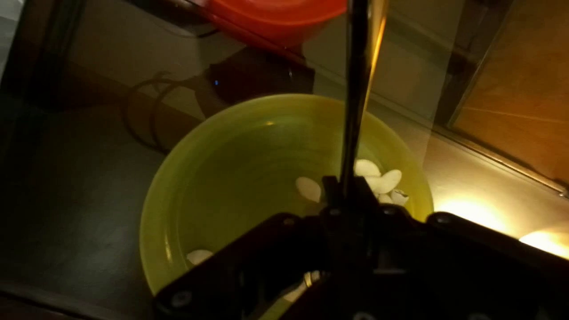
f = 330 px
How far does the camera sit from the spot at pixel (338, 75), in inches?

The camera is 11.4 inches from the spot at pixel (338, 75).

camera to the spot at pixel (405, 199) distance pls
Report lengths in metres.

It's about 0.208 metres away.

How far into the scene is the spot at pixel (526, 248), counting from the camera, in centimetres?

10.4 centimetres or so.

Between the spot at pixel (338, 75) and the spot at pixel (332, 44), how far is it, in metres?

0.027 metres

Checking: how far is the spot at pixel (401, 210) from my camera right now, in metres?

It's 0.130 metres away.

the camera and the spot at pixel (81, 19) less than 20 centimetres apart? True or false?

false

